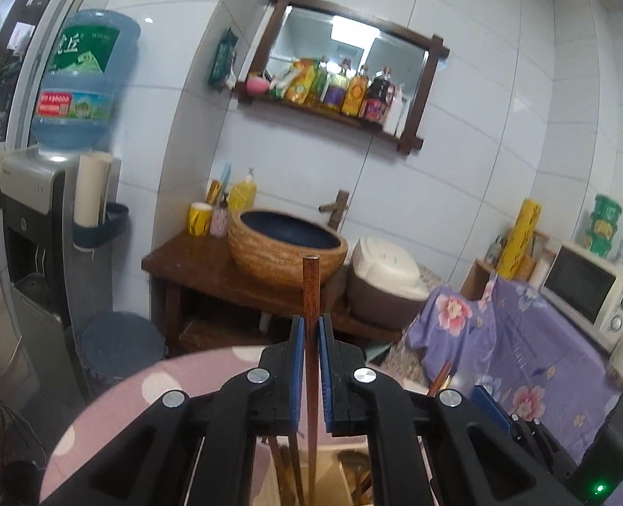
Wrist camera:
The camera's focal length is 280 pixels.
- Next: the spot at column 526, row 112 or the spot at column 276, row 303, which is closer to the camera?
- the spot at column 276, row 303
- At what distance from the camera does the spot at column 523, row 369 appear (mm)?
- 657mm
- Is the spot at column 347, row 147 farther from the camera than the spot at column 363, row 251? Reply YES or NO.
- YES
